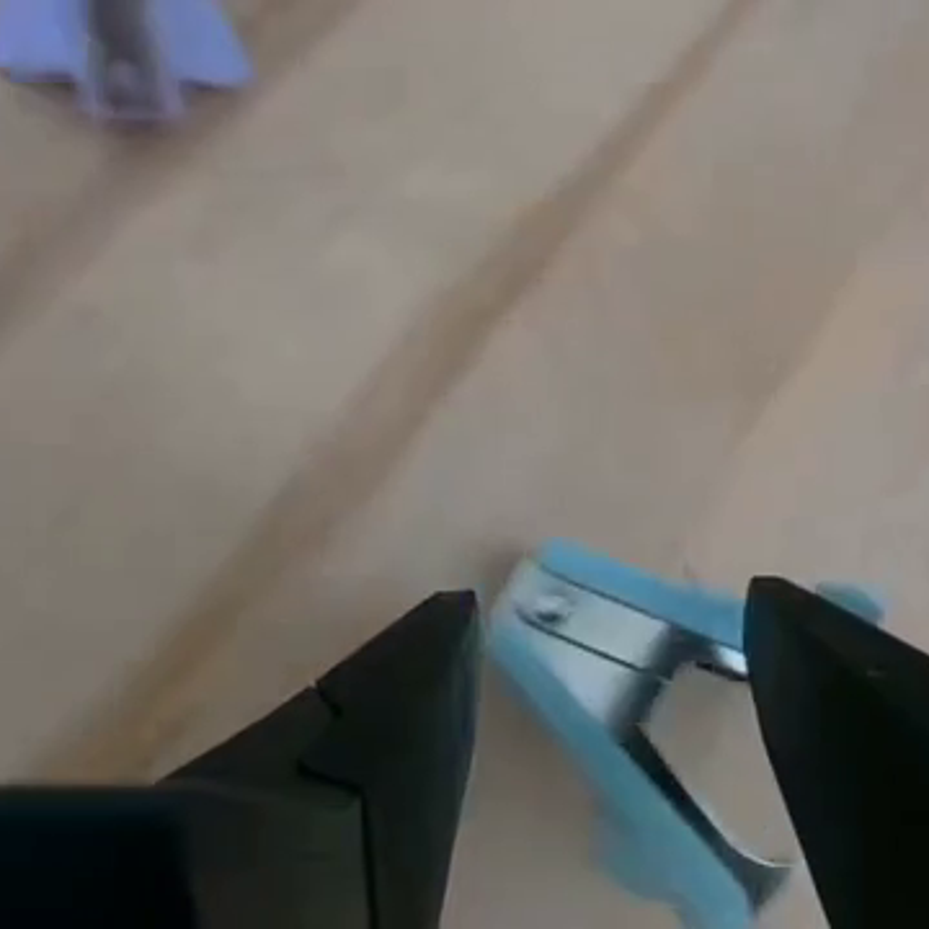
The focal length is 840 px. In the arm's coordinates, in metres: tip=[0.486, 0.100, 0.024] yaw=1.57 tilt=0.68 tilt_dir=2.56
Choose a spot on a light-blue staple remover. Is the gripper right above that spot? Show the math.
Light-blue staple remover: at (620, 677)
Spot straight below the gripper: (575, 612)
Gap right in the picture ≈ 0.006 m
Gap up in the picture ≈ -0.009 m
Picture right, in the arm's axes = (cos(yaw), sin(yaw)) = (cos(1.57), sin(1.57)) = (0.001, 1.000)
Picture up, in the arm's axes = (-sin(yaw), cos(yaw)) = (-1.000, 0.001)
Move = gap right × picture right + gap up × picture up = 0.006 × (0.001, 1.000) + (-0.009) × (-1.000, 0.001) = (0.009, 0.006) m
New position = tip + move = (0.486, 0.100) + (0.009, 0.006) = (0.495, 0.106) m
Length of the move = √(0.009² + 0.006²) = 0.011 m
Lined up (within 0.02 m)? 0.011 < 0.02, so yes
